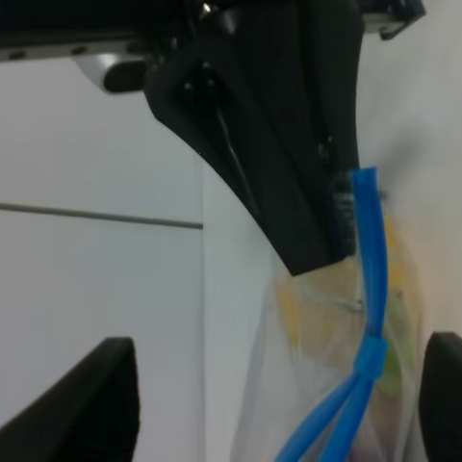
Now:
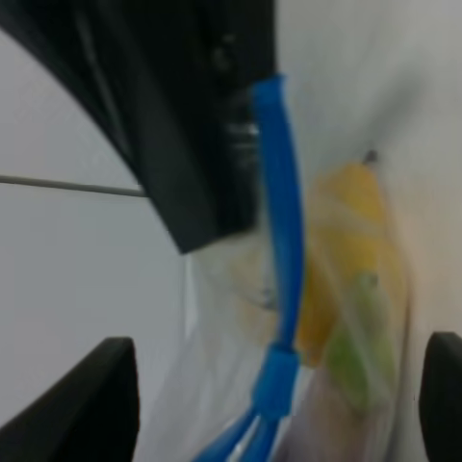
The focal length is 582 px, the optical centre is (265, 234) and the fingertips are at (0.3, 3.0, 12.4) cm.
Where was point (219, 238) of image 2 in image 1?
[325, 267]
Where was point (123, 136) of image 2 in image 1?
[251, 199]
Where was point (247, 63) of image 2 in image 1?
[343, 155]
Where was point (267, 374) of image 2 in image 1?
[366, 352]
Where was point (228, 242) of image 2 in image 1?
[330, 269]
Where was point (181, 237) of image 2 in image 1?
[292, 266]
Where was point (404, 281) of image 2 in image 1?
[420, 294]
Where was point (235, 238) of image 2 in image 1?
[335, 267]
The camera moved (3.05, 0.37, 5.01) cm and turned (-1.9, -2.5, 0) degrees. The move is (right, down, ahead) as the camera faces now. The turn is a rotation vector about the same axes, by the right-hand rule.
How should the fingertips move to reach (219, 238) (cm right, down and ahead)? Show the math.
Match in image 1: (325, 267)
Lens distortion: small
Without the rotation = (325, 267) rotated by (1.9, 2.5, 0) degrees = (351, 248)
Shift in x = 351 - 219 = 132 px
Pixels from centre = 351 - 265 = 86 px
Depth = (focal length * move right - pixels from centre * move ahead) / shift = (582 * 3.05 - 86 * 5.01) / 132 = (1775.1 - 430.86) / 132 = 1344.24 / 132 = 10.2 cm
Right of the camera = (x - centre x) * depth / focal length = (219 - 265) * 10.2 / 582 = -0.8 cm
Down from the camera = (y - centre y) * depth / focal length = (238 - 234) * 10.2 / 582 = 0.1 cm
From the fingertips = (right, down, depth) - fingertips = (-0.8, 0.1, 10.2) - (0.3, 3.0, 12.4) = (-1.1, -2.9, -2.2) cm
Would closing now pinch that exact spot? no
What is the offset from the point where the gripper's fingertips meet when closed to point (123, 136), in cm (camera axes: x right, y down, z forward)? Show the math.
Match in image 1: (251, 199)
Lens distortion: small
Without the rotation = (251, 199) rotated by (1.9, 2.5, 0) degrees = (276, 180)
Shift in x = 276 - 123 = 153 px
Pixels from centre = 276 - 265 = 11 px
Depth = (focal length * move right - pixels from centre * move ahead) / shift = (582 * 3.05 - 11 * 5.01) / 153 = (1775.1 - 55.11) / 153 = 1719.99 / 153 = 11.2 cm
Right of the camera = (x - centre x) * depth / focal length = (123 - 265) * 11.2 / 582 = -2.7 cm
Down from the camera = (y - centre y) * depth / focal length = (136 - 234) * 11.2 / 582 = -1.9 cm
From the fingertips = (right, down, depth) - fingertips = (-2.7, -1.9, 11.2) - (0.3, 3.0, 12.4) = (-3.0, -4.9, -1.2) cm
Would closing now pinch that exact spot? no
